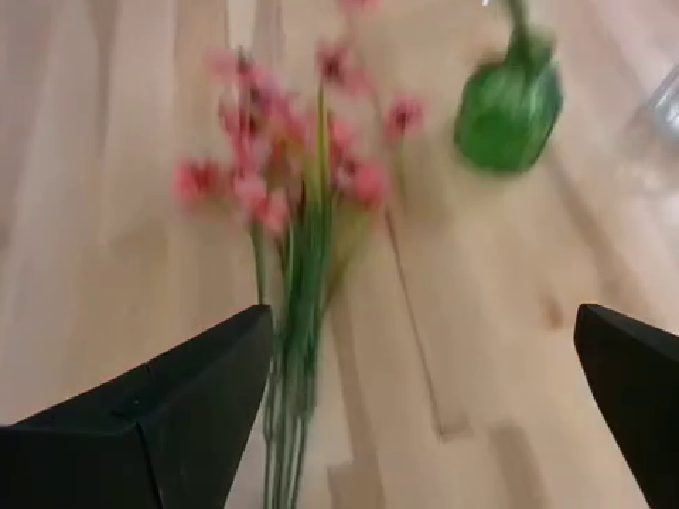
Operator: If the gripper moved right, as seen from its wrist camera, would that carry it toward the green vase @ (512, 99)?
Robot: Yes.
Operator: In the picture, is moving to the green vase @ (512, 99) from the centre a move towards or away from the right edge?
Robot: Towards.
